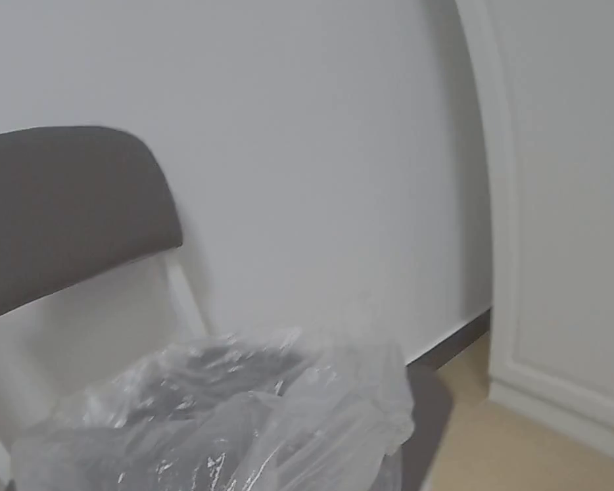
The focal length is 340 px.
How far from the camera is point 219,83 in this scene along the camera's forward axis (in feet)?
1.974

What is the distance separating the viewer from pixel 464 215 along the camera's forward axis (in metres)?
1.040

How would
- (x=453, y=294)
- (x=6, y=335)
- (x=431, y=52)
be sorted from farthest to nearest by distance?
(x=453, y=294) → (x=431, y=52) → (x=6, y=335)

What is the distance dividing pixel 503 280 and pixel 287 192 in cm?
52.4

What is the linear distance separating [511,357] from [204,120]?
2.785ft

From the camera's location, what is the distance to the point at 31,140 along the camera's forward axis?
340 mm

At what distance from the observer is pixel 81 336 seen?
1.544ft

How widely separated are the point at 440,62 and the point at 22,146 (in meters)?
1.025

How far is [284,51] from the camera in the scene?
67.4cm

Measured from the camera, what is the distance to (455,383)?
3.063ft

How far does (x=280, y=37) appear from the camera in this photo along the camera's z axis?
667 millimetres

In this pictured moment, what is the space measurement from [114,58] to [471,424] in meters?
1.091

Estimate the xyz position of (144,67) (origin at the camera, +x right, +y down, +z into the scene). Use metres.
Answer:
(-0.257, -0.314, 0.527)

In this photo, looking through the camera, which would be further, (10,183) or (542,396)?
(542,396)

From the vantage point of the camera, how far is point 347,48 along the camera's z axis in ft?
2.496

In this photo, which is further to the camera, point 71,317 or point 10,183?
point 71,317

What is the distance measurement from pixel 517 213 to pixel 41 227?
2.715ft

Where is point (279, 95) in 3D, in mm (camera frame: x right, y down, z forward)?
(-48, -296, 671)

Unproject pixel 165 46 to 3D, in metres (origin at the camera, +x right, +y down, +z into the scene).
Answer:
(-0.228, -0.357, 0.544)

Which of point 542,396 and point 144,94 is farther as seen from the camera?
point 542,396

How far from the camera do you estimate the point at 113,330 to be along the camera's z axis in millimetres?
503

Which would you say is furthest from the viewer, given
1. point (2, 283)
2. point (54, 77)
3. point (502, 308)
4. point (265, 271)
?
point (502, 308)

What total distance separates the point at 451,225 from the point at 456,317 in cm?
29.9
